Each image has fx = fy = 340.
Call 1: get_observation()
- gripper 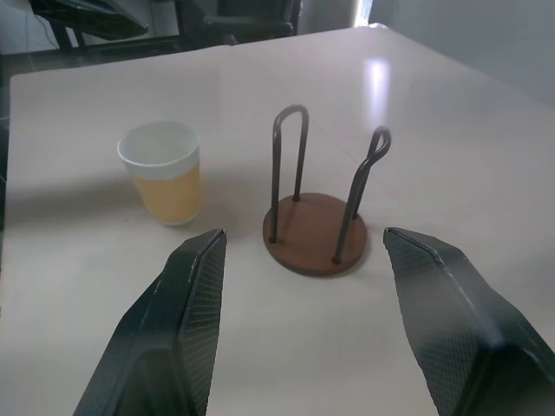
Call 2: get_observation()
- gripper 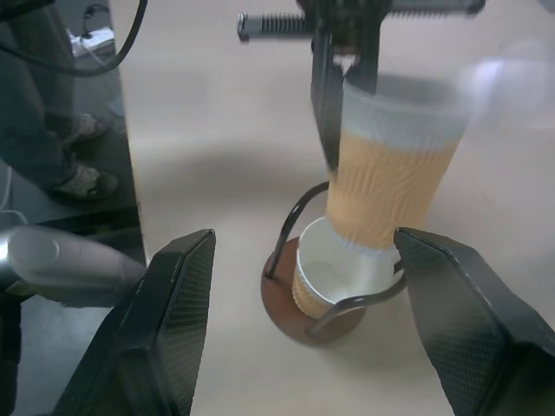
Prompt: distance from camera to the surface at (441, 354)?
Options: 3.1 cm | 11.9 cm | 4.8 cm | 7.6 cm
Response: 7.6 cm

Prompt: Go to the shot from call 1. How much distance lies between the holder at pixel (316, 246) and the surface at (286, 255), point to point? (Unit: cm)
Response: 3.1 cm

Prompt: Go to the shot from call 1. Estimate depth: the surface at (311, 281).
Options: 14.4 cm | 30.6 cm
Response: 30.6 cm

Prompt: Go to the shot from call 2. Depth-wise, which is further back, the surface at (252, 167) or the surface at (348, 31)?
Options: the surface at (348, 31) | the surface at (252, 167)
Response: the surface at (252, 167)

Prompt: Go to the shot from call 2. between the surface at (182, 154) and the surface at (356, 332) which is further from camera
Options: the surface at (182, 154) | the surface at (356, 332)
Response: the surface at (182, 154)

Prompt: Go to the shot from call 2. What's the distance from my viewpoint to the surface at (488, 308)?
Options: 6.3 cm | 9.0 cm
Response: 6.3 cm

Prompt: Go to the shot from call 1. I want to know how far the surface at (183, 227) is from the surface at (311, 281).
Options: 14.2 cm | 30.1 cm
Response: 14.2 cm

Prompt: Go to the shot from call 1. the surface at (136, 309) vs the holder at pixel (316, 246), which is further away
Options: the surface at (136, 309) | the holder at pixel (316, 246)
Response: the holder at pixel (316, 246)

